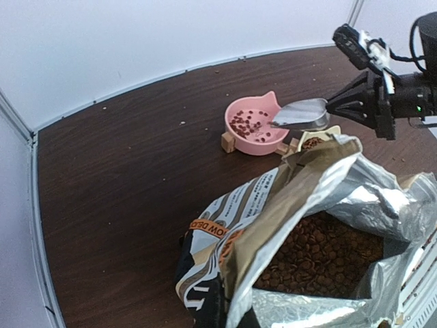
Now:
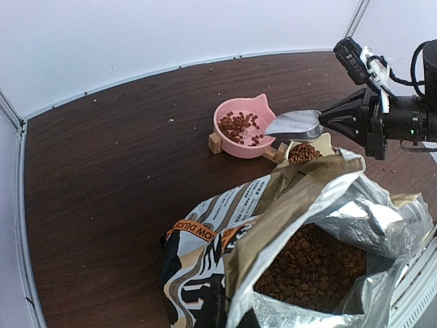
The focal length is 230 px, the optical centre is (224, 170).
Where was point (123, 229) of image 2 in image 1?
[142, 232]
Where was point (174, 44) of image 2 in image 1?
[179, 48]
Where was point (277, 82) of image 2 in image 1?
[283, 79]
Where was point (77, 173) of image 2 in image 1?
[92, 180]
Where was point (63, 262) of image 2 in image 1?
[83, 268]
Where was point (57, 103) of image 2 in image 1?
[67, 113]
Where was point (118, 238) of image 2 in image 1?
[137, 241]
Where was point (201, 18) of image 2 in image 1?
[203, 21]
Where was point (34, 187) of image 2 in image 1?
[49, 196]
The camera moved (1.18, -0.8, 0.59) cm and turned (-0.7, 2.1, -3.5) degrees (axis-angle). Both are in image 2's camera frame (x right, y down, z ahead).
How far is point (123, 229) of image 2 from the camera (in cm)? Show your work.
Match in image 1: (142, 232)
Lens distortion: too large to triangulate
Estimated depth ≈ 35.5 cm
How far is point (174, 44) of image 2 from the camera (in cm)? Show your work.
Match in image 1: (179, 48)
Lens distortion: too large to triangulate
Estimated depth ≈ 53.6 cm
